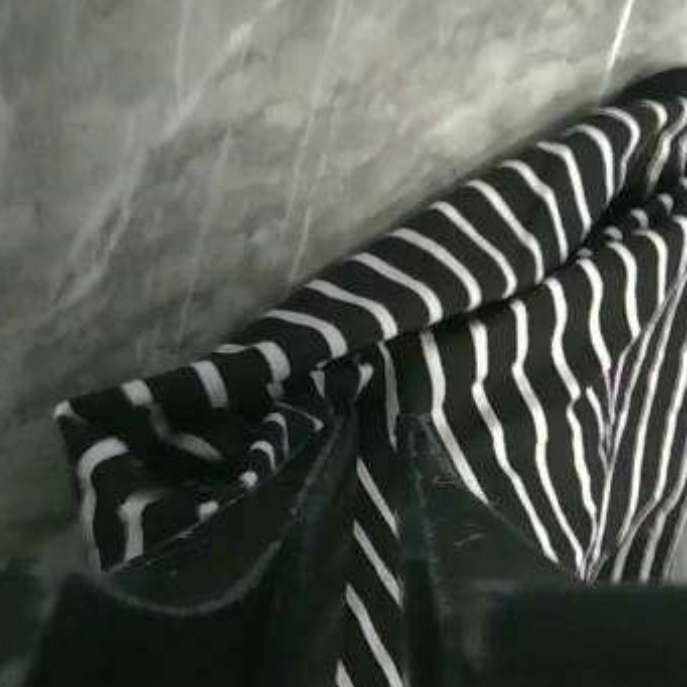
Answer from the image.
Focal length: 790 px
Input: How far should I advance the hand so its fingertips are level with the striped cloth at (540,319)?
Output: 2.9 cm from the fingertips.
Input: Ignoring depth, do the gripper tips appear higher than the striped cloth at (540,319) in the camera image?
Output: No.
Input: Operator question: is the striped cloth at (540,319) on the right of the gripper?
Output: yes
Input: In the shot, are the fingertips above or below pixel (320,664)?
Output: The fingertips appear above pixel (320,664) in the shot.
